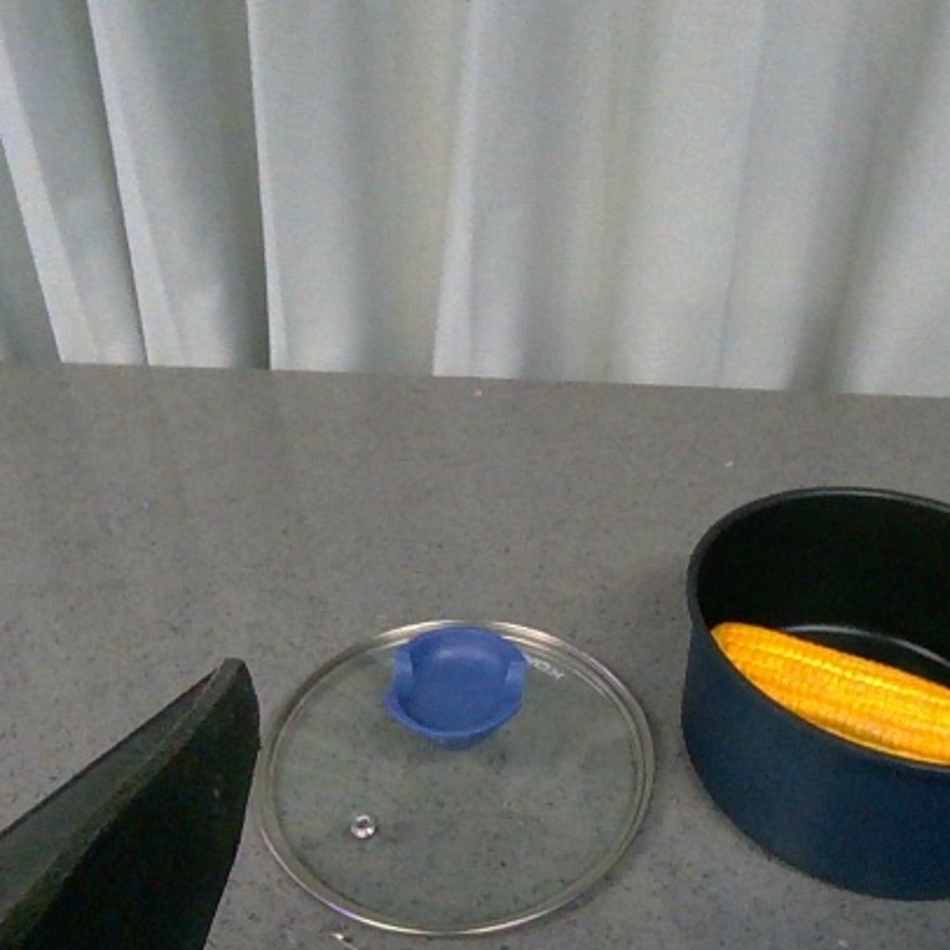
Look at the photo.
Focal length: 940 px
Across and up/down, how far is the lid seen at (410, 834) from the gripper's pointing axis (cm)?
5.9 centimeters to the left; 23.1 centimeters down.
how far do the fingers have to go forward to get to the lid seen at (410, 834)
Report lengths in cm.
About 17.8 centimeters.
